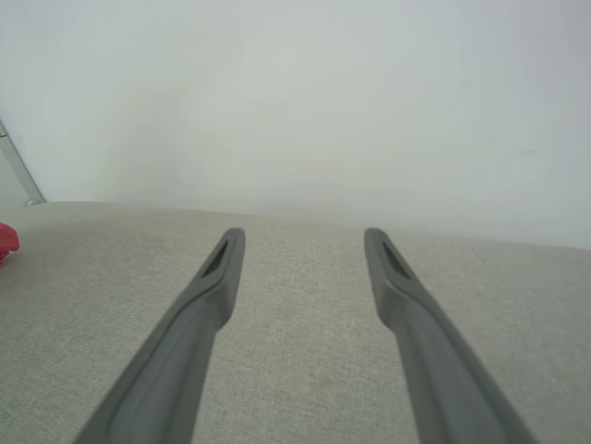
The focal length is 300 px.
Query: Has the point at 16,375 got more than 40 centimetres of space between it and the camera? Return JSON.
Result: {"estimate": false}
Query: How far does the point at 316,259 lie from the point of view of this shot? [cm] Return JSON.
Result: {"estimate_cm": 35.4}
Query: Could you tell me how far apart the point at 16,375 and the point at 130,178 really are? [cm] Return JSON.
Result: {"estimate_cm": 56.3}
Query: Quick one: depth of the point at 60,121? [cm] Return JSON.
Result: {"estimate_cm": 70.7}
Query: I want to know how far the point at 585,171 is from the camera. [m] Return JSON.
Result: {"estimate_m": 0.441}
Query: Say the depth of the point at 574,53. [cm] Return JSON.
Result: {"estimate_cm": 37.9}
